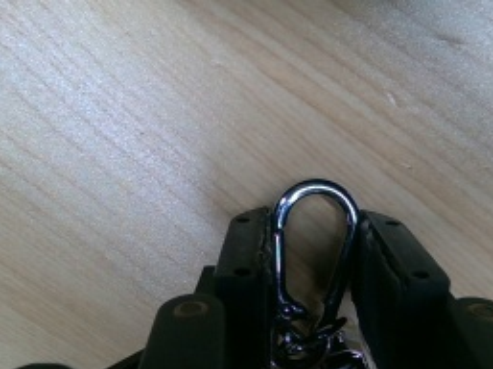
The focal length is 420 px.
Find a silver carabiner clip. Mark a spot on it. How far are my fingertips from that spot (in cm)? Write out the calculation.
Where the fingertips would meet: at (312, 254), depth ~ 11.2 cm
Silver carabiner clip: at (302, 346), depth ~ 9.2 cm
Forward = object depth - fingertip depth = 9.2 - 11.2 = -2.0 cm
Right of the fingertips ~ -0.4 cm
Down from the fingertips ~ 1.9 cm
Total distance = sqrt(forward**2 + right**2 + down**2) = sqrt((-2.0)**2 + (-0.4)**2 + 1.9**2) = 2.8 cm
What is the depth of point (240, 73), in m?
0.093
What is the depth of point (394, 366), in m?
0.076
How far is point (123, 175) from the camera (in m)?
0.101
